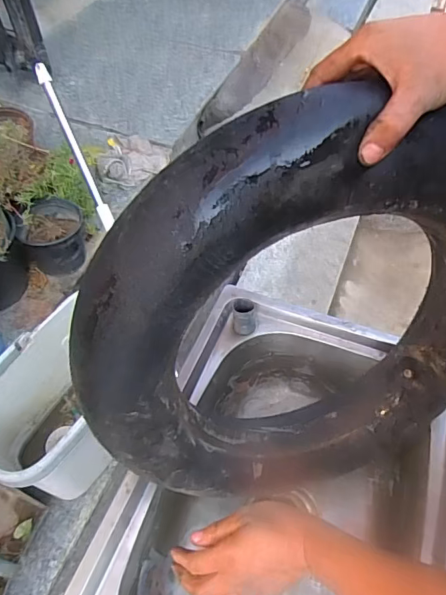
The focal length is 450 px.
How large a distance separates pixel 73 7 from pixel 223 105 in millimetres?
813

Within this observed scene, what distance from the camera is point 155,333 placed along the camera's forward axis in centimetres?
34.6

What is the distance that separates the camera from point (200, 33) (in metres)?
1.804

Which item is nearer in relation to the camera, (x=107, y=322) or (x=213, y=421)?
(x=107, y=322)

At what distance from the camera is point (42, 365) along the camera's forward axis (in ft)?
3.289

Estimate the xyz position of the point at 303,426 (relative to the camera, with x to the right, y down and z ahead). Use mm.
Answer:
(99, 159, 558)

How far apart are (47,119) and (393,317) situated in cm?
126.0

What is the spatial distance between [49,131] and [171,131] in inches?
14.74

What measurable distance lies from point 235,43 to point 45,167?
108.1cm

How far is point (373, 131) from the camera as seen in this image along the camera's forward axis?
30.2 cm

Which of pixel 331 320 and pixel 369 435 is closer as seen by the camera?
pixel 369 435

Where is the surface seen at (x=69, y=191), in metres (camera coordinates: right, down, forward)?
(-0.372, -0.255, 1.097)

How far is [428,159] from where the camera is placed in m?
0.327

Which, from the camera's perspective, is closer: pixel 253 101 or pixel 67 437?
pixel 67 437

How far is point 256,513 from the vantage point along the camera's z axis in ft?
1.418

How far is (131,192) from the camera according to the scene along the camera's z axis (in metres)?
1.290

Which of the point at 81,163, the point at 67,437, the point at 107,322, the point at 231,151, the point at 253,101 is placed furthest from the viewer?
the point at 253,101

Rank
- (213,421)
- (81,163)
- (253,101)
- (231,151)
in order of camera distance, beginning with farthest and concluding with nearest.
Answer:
(253,101), (81,163), (213,421), (231,151)

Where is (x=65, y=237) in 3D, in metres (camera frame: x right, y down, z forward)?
(-0.356, -0.136, 1.025)

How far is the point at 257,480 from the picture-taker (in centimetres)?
52.3

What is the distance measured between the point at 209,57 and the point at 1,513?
157.7 centimetres

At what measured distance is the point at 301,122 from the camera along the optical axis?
0.307 m

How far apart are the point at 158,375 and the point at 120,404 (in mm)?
41
